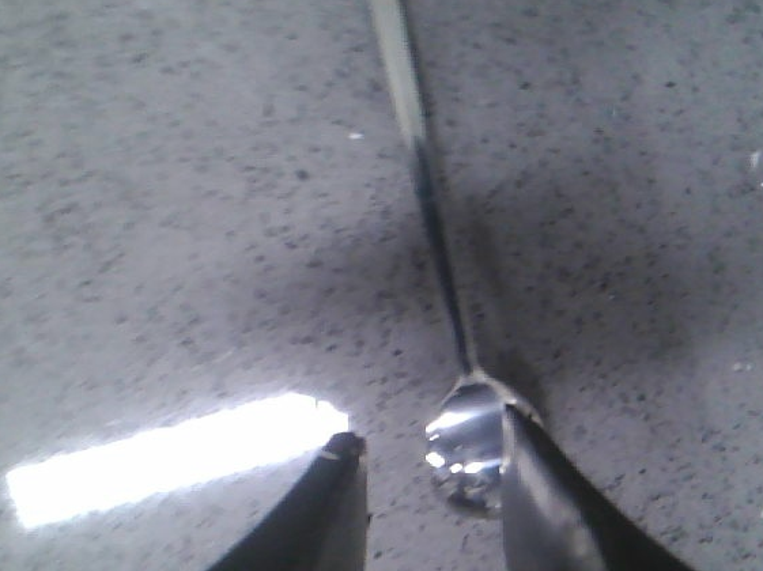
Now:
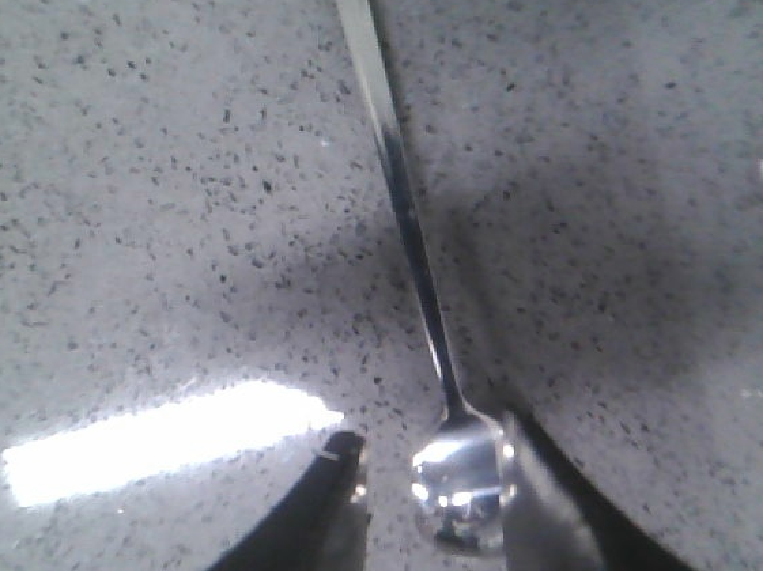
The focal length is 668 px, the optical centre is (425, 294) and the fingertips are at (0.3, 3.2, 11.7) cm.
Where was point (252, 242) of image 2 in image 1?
[286, 226]
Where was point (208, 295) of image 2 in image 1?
[245, 274]
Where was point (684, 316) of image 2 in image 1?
[679, 294]
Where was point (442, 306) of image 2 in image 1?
[458, 284]
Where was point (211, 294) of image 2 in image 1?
[248, 273]
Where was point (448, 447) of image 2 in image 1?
[460, 416]
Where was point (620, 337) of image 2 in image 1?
[620, 314]
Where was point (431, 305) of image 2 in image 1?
[448, 283]
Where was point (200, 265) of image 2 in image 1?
[238, 247]
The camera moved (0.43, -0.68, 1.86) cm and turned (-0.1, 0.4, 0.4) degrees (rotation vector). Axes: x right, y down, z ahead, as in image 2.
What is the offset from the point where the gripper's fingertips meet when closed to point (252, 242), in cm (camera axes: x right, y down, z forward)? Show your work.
In image 1: (286, 226)
Lens distortion: small
Corrected for the turn = (286, 226) rotated by (0.1, -0.4, -0.4) degrees = (281, 226)
Shift in x = 281 - 252 = 29 px
Pixels from centre = 281 - 425 = -144 px
Depth = (focal length * move right - pixels from centre * move ahead) / shift = (668 * 0.43 - (-144) * 1.86) / 29 = (287.24 - (-267.84)) / 29 = 555.08 / 29 = 19.1 cm
Right of the camera = (x - centre x) * depth / focal length = (252 - 425) * 19.1 / 668 = -4.9 cm
Down from the camera = (y - centre y) * depth / focal length = (242 - 294) * 19.1 / 668 = -1.5 cm
From the fingertips = (right, down, depth) - fingertips = (-4.9, -1.5, 19.1) - (0.3, 3.2, 11.7) = (-5.2, -4.7, 7.4) cm
Is that point where the fingertips would close? no
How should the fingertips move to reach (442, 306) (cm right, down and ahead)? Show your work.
In image 1: (458, 284)
Lens distortion: small
Corrected for the turn = (458, 284) rotated by (0.1, -0.4, -0.4) degrees = (453, 283)
Shift in y = 283 - 306 = -23 px
Pixels from centre = 283 - 294 = -11 px
Depth = (focal length * move down - pixels from centre * move ahead) / shift = (668 * (-0.68) - (-11) * 1.86) / (-23) = (-454.24 - (-20.46)) / (-23) = -433.78 / (-23) = 18.9 cm
Right of the camera = (x - centre x) * depth / focal length = (442 - 425) * 18.9 / 668 = 0.5 cm
Down from the camera = (y - centre y) * depth / focal length = (306 - 294) * 18.9 / 668 = 0.3 cm
From the fingertips = (right, down, depth) - fingertips = (0.5, 0.3, 18.9) - (0.3, 3.2, 11.7) = (0.2, -2.9, 7.2) cm
Is that point where the fingertips would close? no
